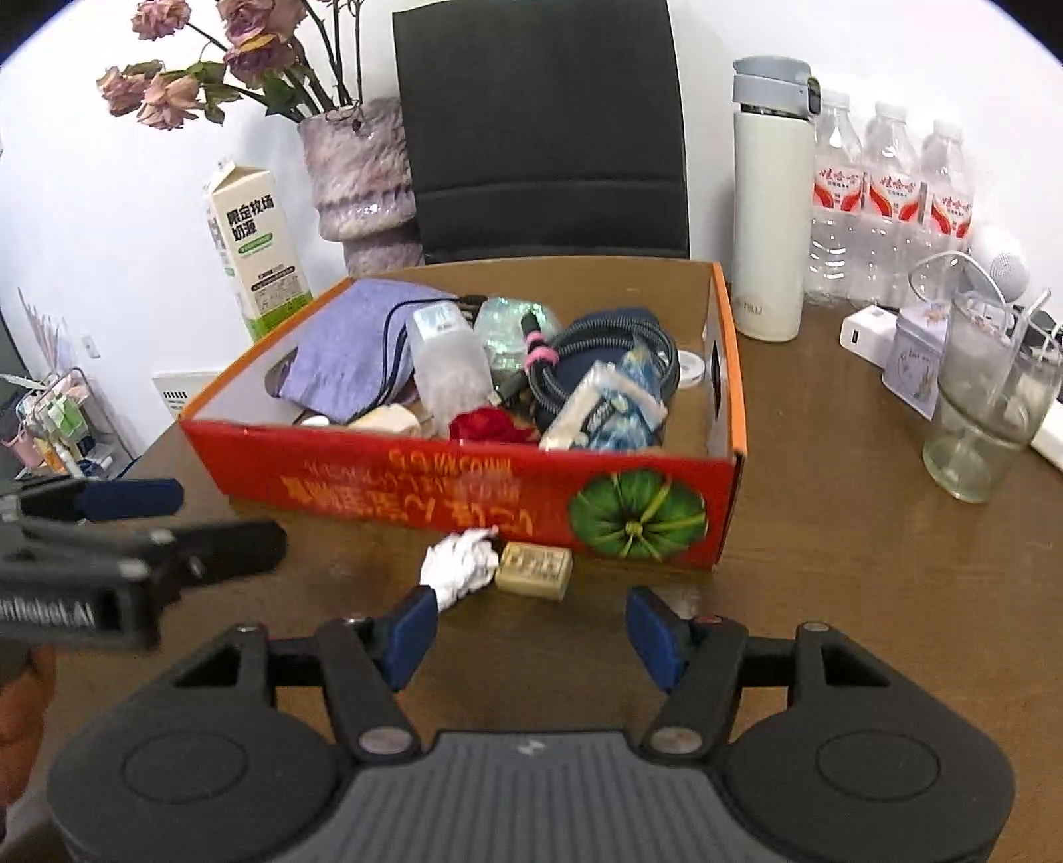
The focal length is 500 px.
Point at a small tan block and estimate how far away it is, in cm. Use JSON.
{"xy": [535, 568], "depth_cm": 21.9}
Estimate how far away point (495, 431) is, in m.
0.262
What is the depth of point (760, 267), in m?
0.330
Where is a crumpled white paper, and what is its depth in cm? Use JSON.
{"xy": [462, 565], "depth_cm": 21.0}
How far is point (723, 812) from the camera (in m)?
0.042
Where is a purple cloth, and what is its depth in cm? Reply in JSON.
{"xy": [346, 346], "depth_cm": 34.3}
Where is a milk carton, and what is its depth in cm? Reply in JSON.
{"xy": [256, 253], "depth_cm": 41.2}
